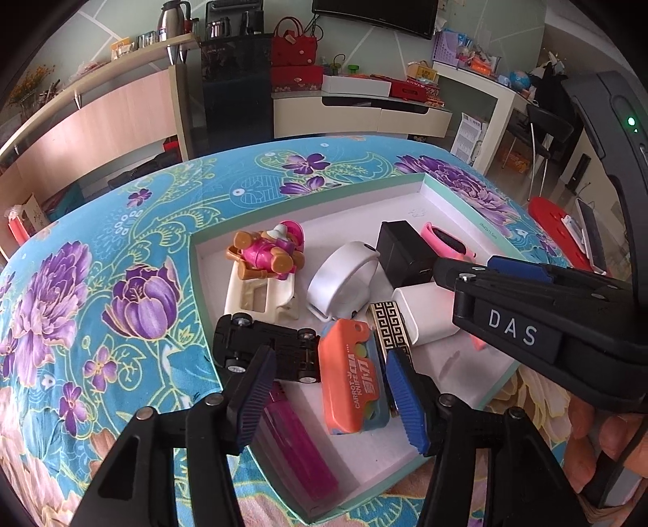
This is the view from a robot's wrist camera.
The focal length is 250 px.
[request] Does pixel x=296, y=86 or the orange carrot knife located at x=352, y=375 sit farther from the camera?
[reply] Pixel x=296, y=86 is more distant.
[request] Ranking the magenta lighter located at x=298, y=446 and the patterned lighter located at x=391, y=324 by distance from the camera, which comes out farther?
[reply] The more distant is the patterned lighter.
[request] Is pixel x=506, y=335 nearer to the camera than the black charger located at x=405, y=253, or the other way round?
[reply] Pixel x=506, y=335 is in front.
[request] For this image, determine the depth of the black toy car located at x=279, y=342. Measure in cm.
[reply] Somewhere near 14.5cm.
[request] The magenta lighter located at x=298, y=446 and pixel x=362, y=126: distance, in cm?
[reply] Roughly 155.0cm in a straight line.
[request] Report the depth value at the white block located at x=425, y=312. Measure in cm.
[reply] 16.1cm from the camera.
